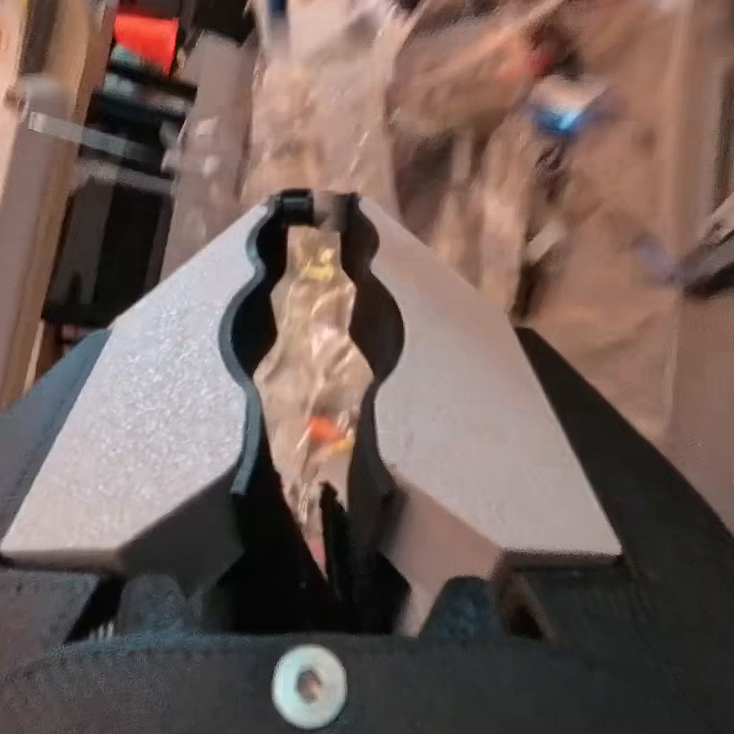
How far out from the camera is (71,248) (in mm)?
1217

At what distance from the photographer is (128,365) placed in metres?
0.09

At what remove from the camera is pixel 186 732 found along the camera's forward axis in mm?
51

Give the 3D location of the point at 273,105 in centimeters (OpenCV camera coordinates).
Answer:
(-5.4, -15.1, 31.5)

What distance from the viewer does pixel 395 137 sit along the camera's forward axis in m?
0.26

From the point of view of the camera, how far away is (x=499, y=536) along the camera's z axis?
0.07 m

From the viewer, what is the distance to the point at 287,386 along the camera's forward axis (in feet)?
1.08

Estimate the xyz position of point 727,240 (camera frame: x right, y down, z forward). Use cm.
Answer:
(10.2, -3.8, 17.6)

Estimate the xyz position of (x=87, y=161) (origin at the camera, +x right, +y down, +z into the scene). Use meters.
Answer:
(-0.155, -0.115, 0.303)

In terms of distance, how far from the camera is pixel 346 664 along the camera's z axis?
0.06m

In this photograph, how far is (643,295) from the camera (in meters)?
0.20

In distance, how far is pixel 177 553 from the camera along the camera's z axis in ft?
0.23
